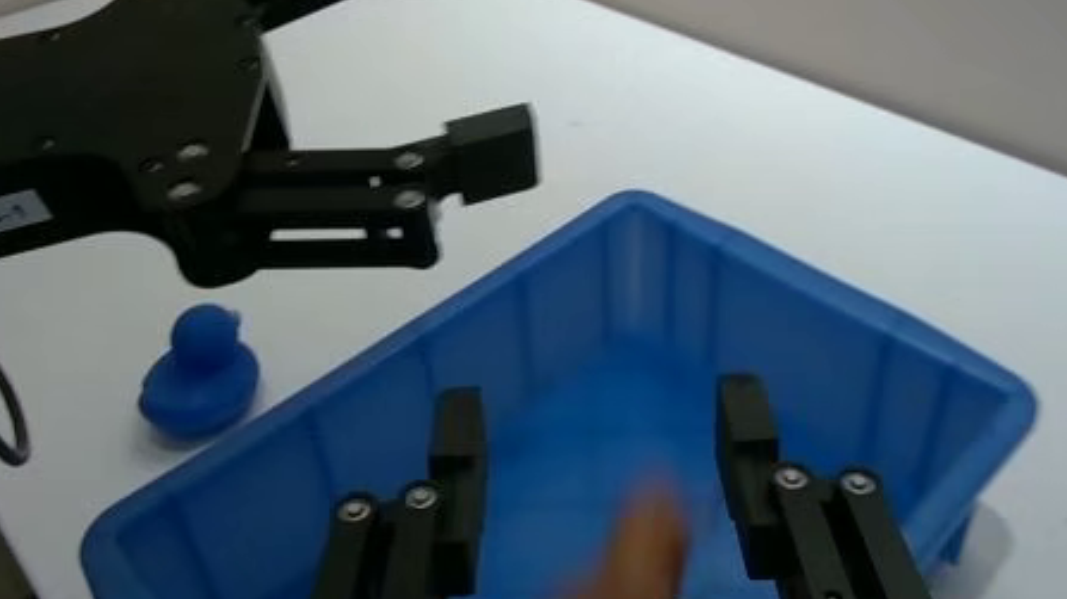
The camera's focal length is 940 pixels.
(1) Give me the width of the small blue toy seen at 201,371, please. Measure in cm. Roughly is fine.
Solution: 4 cm
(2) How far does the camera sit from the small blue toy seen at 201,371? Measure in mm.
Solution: 383 mm
